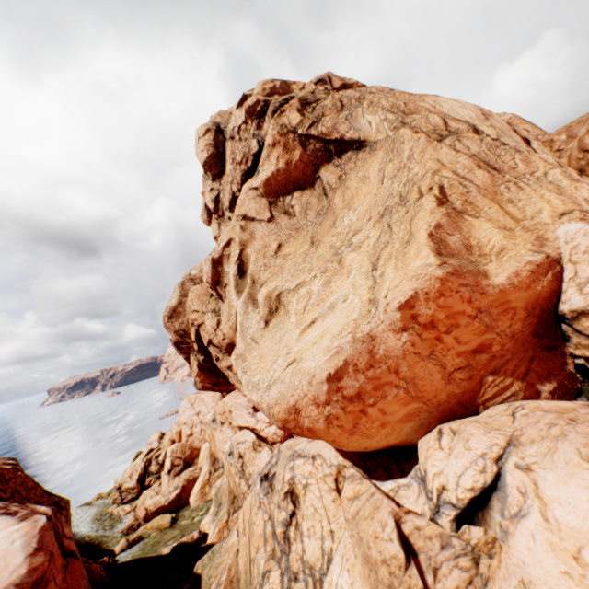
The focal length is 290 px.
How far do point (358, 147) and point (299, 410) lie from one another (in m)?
14.7

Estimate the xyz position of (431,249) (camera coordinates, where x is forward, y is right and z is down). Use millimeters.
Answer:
(9359, 4343, -1419)

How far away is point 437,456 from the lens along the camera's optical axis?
869 centimetres

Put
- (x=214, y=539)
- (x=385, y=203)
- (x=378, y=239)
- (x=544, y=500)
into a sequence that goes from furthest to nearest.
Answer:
1. (x=214, y=539)
2. (x=385, y=203)
3. (x=378, y=239)
4. (x=544, y=500)

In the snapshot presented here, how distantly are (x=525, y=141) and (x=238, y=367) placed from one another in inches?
789

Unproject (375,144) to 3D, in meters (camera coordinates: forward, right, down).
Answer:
(16.34, 4.47, -8.30)

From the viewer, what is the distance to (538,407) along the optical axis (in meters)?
8.29

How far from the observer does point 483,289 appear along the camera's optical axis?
9.23 meters

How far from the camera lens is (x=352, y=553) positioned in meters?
8.97

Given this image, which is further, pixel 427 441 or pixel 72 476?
pixel 72 476

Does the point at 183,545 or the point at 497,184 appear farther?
the point at 183,545

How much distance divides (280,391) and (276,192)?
11507 millimetres

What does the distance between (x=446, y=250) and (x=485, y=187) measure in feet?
14.3

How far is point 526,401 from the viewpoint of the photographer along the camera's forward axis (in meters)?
9.00

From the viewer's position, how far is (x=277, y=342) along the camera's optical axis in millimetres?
11164

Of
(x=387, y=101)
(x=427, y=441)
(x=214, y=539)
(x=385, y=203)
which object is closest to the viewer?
(x=427, y=441)

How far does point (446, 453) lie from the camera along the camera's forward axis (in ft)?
28.3

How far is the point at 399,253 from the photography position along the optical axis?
10000 mm

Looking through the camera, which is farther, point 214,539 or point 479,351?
point 214,539

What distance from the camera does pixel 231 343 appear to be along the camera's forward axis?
55.4 ft

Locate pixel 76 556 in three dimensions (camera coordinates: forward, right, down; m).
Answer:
(15.56, -11.50, 13.84)

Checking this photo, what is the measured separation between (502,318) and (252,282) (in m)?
9.82

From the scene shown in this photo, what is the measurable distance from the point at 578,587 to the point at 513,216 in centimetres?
1048
